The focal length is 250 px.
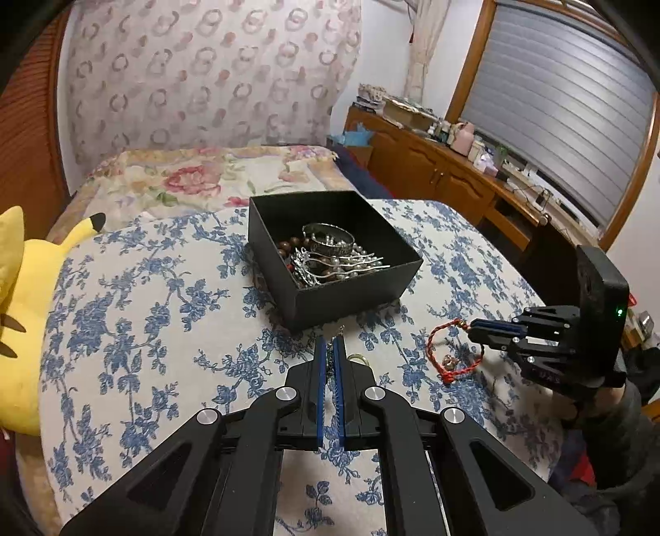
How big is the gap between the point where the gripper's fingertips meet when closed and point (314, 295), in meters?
0.053

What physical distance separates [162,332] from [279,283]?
109mm

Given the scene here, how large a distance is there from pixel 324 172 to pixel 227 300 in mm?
1076

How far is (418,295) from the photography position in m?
0.276

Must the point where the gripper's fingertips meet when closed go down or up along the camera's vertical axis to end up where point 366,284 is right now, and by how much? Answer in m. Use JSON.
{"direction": "up", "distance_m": 0.032}

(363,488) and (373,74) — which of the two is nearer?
(363,488)

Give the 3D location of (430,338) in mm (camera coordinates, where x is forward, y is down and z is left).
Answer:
(235, 58, -101)

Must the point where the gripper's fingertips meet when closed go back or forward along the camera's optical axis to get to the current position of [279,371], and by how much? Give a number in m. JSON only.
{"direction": "forward", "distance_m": 0.051}

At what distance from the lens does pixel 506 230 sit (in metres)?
1.077

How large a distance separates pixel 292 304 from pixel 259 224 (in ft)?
0.273

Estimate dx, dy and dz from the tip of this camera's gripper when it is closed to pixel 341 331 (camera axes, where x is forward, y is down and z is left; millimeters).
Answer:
(89, 10, -11)

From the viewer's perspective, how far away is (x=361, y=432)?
0.067 m

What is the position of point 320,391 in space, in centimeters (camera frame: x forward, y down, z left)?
(8.1, 3.8, 0.3)

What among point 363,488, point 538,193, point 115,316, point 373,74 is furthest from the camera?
point 373,74

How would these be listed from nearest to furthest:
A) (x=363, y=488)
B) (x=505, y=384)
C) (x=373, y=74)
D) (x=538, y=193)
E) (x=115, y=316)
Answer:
(x=363, y=488) → (x=115, y=316) → (x=505, y=384) → (x=538, y=193) → (x=373, y=74)

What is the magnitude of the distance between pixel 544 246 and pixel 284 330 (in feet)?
2.894

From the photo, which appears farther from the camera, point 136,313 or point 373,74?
point 373,74

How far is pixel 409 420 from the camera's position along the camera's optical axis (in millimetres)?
66

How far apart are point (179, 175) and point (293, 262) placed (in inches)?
39.22

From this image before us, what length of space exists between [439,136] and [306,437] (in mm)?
2041

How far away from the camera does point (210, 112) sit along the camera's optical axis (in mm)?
1438

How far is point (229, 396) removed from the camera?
158mm

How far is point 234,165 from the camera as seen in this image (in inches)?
40.38

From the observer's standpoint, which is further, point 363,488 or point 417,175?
point 417,175

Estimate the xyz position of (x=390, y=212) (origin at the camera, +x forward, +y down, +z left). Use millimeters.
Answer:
(399, -112, -101)

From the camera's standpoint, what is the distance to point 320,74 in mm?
1534

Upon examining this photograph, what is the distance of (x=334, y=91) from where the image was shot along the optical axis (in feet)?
5.580
